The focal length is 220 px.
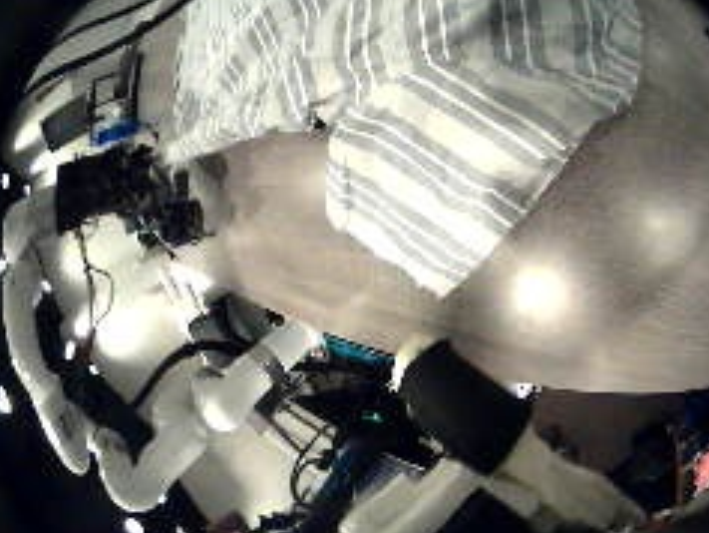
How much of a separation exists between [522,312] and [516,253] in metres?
0.062

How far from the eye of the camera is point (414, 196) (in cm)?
17.9

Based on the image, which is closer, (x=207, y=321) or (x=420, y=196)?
(x=420, y=196)

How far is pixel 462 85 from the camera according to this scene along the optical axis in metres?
0.118

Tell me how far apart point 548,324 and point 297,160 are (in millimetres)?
317

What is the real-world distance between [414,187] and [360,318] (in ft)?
0.640

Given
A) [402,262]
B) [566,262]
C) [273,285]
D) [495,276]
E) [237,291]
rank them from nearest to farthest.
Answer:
[566,262], [495,276], [402,262], [273,285], [237,291]

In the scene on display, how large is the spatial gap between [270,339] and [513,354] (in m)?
0.499

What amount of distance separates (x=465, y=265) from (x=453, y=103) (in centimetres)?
13.0

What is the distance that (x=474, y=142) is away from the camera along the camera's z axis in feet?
0.446

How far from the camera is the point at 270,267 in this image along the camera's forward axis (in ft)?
1.264

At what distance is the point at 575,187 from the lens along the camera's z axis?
0.109 m

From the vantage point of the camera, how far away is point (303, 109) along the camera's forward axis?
0.175m

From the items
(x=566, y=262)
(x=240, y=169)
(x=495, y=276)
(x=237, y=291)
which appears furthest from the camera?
(x=237, y=291)

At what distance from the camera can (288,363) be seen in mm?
502

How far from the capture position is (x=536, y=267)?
0.492ft

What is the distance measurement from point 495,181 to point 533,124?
0.050m

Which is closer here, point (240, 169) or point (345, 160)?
point (345, 160)

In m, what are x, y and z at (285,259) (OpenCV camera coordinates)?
(-0.106, -0.012, 0.345)

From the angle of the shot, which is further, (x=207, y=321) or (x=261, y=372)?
(x=207, y=321)

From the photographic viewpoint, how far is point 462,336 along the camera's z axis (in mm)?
223

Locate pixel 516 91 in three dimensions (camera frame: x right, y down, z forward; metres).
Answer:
(0.095, -0.113, 0.096)

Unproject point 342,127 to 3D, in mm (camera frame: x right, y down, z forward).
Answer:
(-13, -116, 173)
